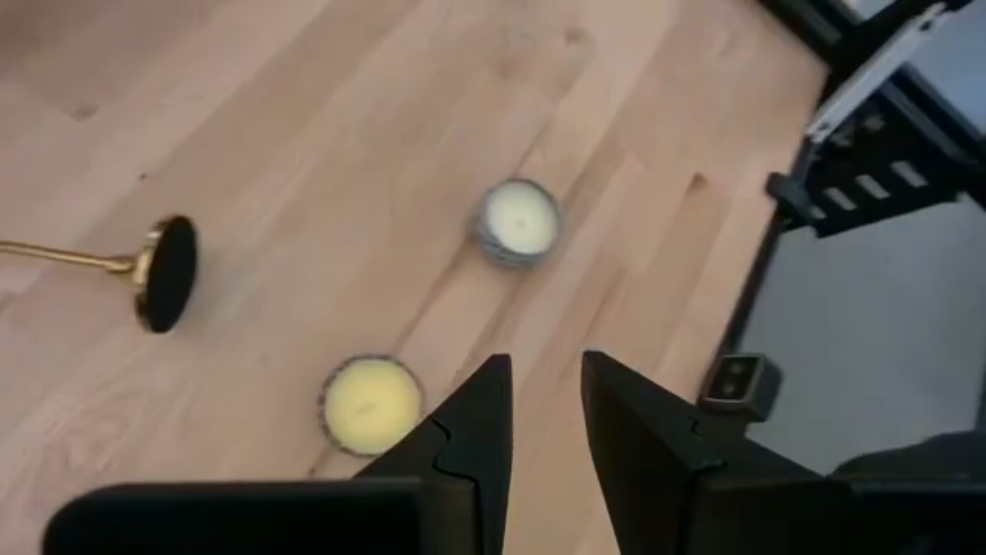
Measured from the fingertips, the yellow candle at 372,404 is 0.22 metres away.
